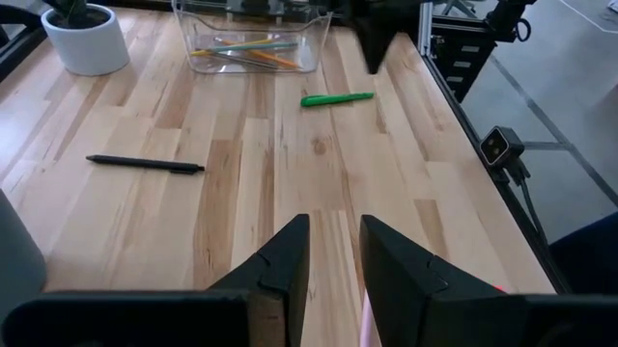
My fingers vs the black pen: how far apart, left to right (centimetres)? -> left 18.0 cm
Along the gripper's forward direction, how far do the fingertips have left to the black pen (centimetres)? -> 28.0 cm
